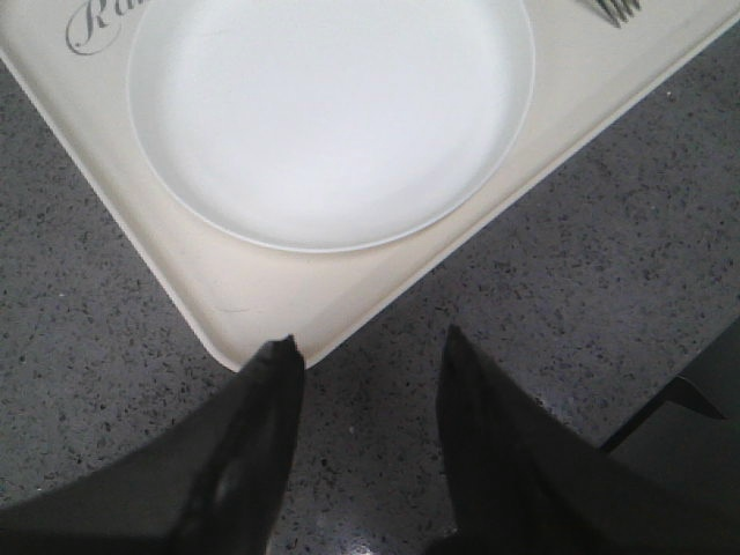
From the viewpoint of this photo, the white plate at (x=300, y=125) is 27.0 cm away.
